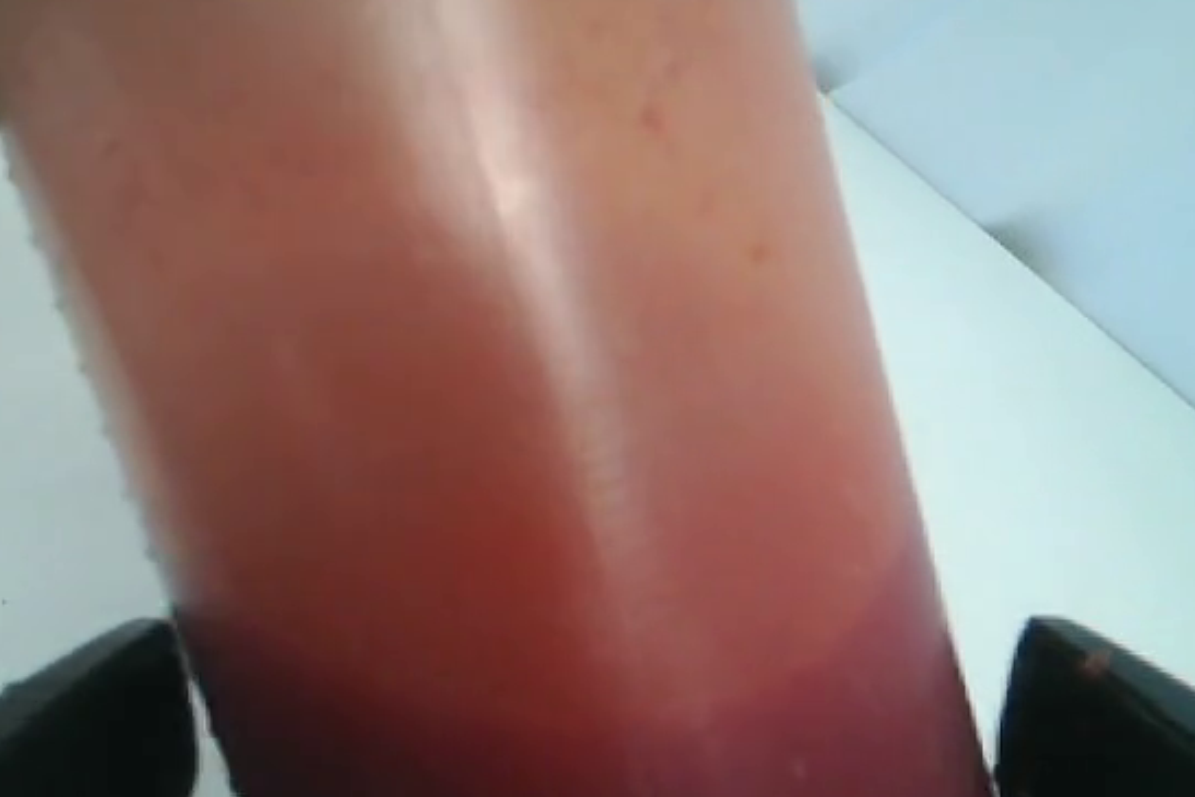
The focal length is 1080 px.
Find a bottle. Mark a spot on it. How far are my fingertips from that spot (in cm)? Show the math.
Where the fingertips would meet: pixel (593, 751), depth ≈ 12.0 cm
Bottle: pixel (476, 338), depth ≈ 7.2 cm
Forward = object depth − fingertip depth = 7.2 − 12.0 = -4.8 cm
Right of the fingertips ≈ -0.8 cm
Down from the fingertips ≈ -4.1 cm
Total distance = √(forward² + right² + down²) = √((-4.8)² + (-0.8)² + (-4.1)²) = 6.4 cm
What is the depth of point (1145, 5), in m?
0.394
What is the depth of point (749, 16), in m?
0.082
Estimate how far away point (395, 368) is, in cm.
7.3
